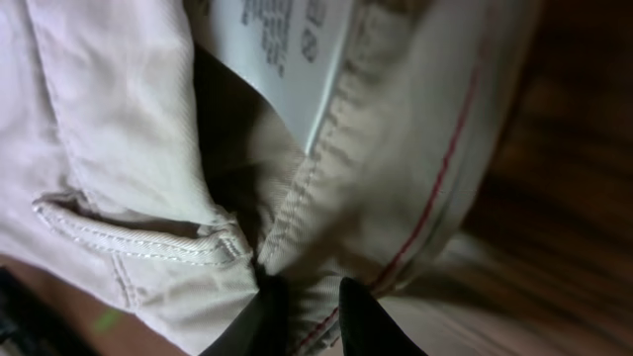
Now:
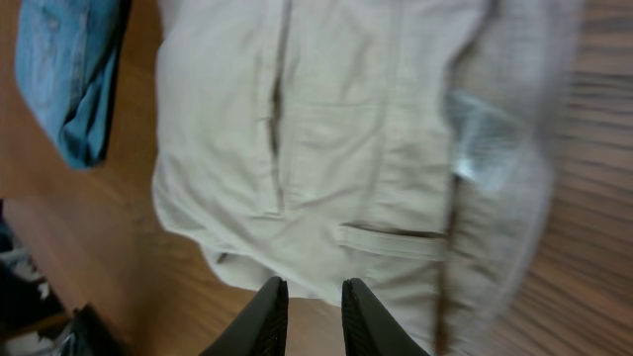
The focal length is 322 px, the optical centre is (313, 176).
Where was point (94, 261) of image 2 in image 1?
out of view
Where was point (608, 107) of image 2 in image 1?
out of view
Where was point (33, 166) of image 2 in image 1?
out of view
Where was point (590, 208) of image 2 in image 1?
out of view
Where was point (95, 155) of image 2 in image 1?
out of view
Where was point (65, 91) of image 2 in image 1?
out of view
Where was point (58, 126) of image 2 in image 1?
out of view
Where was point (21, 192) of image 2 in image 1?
out of view
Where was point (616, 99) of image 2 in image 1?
out of view
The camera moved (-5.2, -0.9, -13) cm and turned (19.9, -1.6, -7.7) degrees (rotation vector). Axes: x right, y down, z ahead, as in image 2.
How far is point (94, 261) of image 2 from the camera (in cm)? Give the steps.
Match in image 1: out of view, so can't triangulate
Estimated depth ~ 45.6 cm
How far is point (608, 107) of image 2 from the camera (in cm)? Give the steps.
Match in image 1: out of view, so can't triangulate
Estimated depth ~ 15.2 cm
